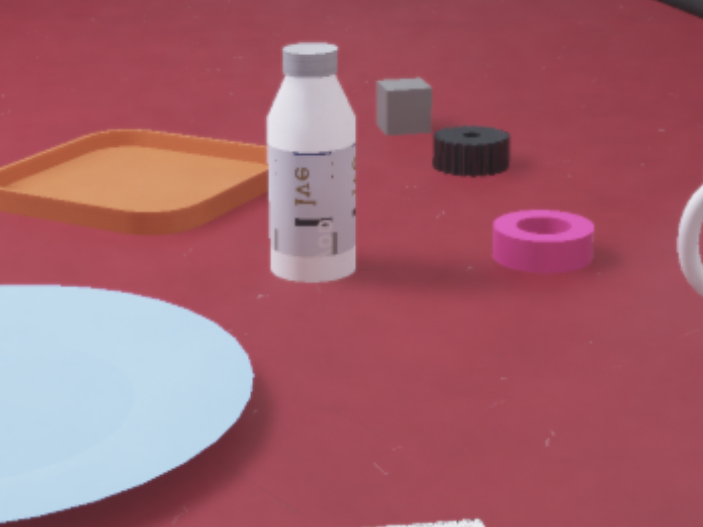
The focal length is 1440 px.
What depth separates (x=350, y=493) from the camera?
58.7 centimetres

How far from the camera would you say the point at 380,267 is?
0.840 metres

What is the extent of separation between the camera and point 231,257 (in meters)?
0.858

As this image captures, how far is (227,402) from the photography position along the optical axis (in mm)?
638

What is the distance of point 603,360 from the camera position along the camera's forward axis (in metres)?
0.713

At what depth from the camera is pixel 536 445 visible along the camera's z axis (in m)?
0.628

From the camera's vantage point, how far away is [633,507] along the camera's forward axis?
57.7 cm
